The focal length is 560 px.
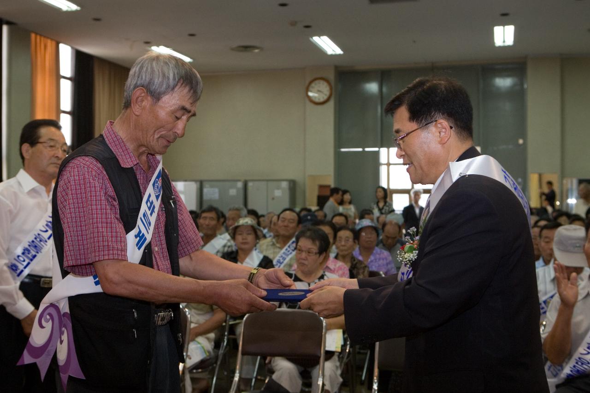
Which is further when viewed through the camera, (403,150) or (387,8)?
(387,8)

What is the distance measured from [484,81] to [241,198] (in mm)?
6740

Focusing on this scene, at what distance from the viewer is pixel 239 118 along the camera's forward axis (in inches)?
597

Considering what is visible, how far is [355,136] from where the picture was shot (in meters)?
14.5

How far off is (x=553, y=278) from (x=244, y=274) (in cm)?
273

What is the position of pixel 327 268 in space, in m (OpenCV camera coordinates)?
(0.28, 0.62, 4.86)

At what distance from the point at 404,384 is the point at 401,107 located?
96 cm

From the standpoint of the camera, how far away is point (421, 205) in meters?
13.7

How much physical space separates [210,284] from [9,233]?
163 centimetres

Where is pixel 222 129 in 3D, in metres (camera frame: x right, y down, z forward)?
(-1.96, -1.81, 15.25)

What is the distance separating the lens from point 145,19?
1013 centimetres

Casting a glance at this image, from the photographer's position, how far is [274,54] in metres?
13.0

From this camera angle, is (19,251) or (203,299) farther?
(19,251)

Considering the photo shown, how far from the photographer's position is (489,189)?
1.68 metres

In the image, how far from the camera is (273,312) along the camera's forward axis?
11.8 ft

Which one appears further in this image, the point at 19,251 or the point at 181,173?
the point at 181,173

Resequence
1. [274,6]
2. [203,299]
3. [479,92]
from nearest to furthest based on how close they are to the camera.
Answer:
[203,299] → [274,6] → [479,92]

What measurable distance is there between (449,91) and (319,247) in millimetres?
2746

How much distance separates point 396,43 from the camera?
39.3ft

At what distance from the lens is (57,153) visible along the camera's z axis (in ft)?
10.3

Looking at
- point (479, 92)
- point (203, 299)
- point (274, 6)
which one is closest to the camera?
point (203, 299)

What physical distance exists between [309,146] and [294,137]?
22.7 inches

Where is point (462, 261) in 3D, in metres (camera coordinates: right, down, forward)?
(0.49, 0.19, 1.63)
